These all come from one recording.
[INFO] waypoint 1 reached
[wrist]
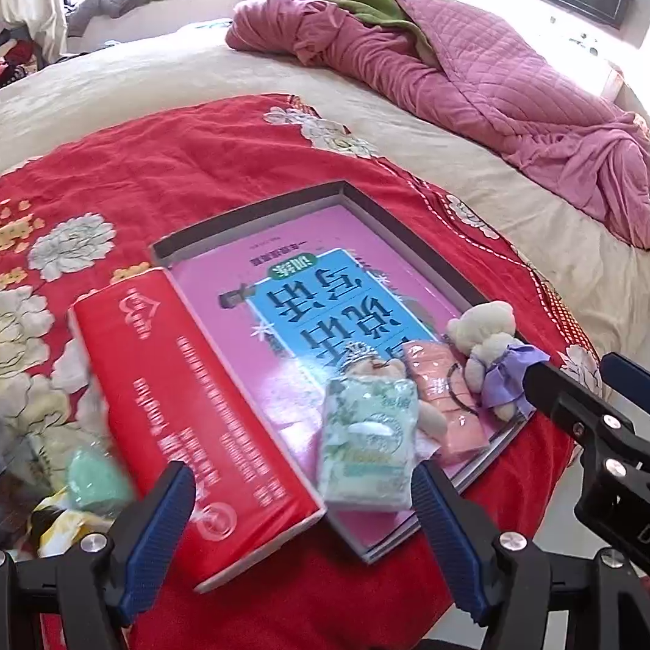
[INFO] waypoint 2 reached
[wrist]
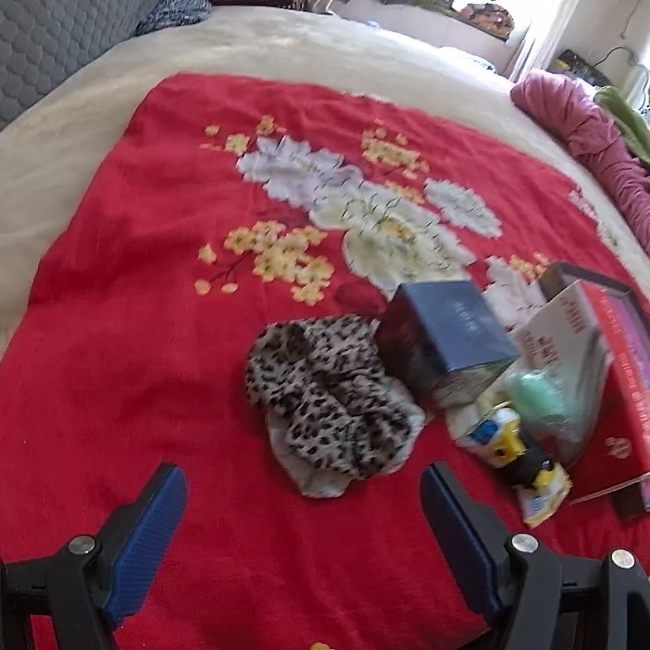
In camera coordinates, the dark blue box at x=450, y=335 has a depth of 229mm.
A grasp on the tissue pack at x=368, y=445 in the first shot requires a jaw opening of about 53mm.
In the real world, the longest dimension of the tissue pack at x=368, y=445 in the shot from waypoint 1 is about 78mm.
